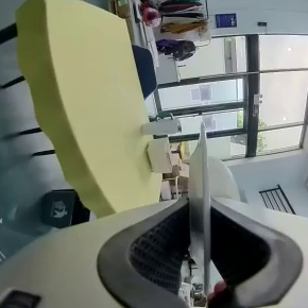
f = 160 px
Query: Compute the depth of point (178, 152) in camera coordinates.
Result: 423 centimeters
Query: Compute the depth of the table near (80, 94) in camera coordinates.
Result: 47 centimeters
Query: Compute the depth of point (50, 197) in camera coordinates.
Result: 107 centimeters
Query: Compute the depth of point (254, 174) in camera coordinates.
Result: 441 centimeters
